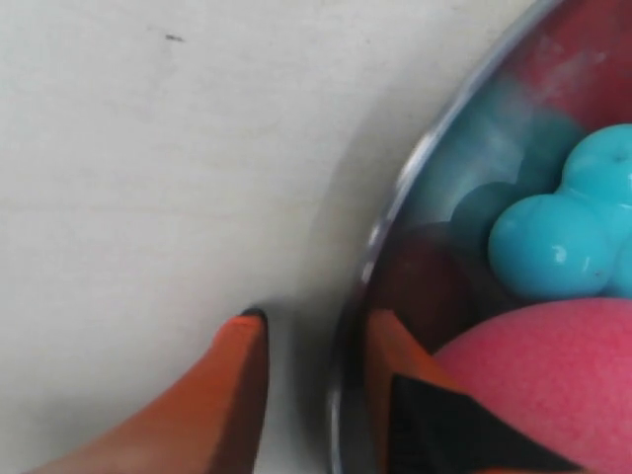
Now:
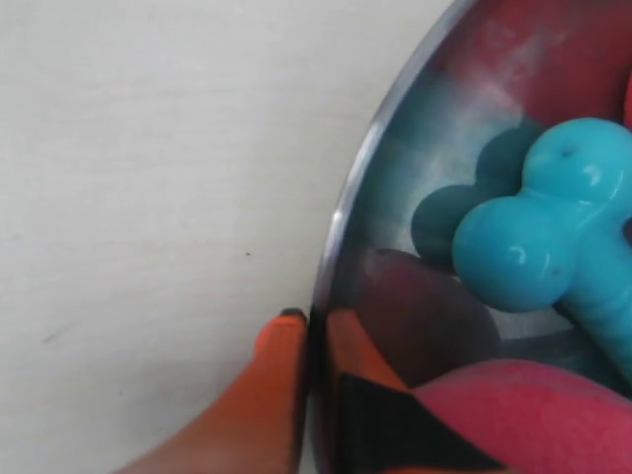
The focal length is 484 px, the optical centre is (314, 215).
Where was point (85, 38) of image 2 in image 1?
out of view
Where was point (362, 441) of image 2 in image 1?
on the gripper
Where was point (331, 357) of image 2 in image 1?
on the gripper
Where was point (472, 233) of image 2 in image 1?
moved
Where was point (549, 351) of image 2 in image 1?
out of view
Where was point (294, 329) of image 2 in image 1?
on the gripper
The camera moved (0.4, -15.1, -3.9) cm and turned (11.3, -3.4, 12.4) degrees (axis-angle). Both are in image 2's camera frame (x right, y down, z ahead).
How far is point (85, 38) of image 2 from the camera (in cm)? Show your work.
Match in image 1: out of view, so can't triangulate
Estimated depth ≈ 14.1 cm
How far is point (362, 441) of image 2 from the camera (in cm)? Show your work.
Match in image 1: it moves with the camera, so can't triangulate
Estimated depth ≈ 6.6 cm
